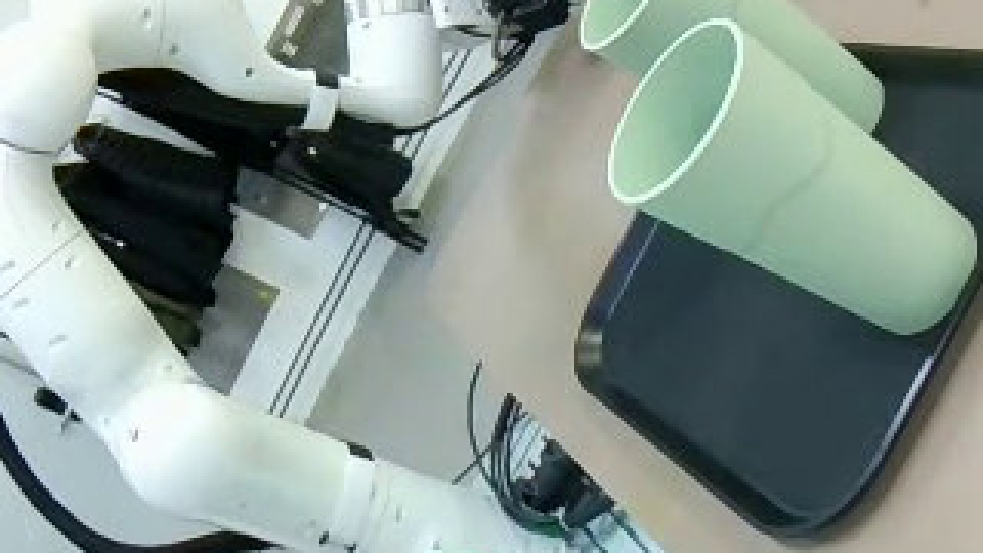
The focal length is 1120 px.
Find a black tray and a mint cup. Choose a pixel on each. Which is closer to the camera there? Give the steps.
Black tray: pixel (772, 391), depth: about 58.7 cm
Mint cup: pixel (726, 152), depth: about 41.7 cm
Comparison: 41.7 < 58.7
Closer: mint cup
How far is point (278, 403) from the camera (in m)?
4.445
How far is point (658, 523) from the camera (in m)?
0.629
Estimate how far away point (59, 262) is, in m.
0.839
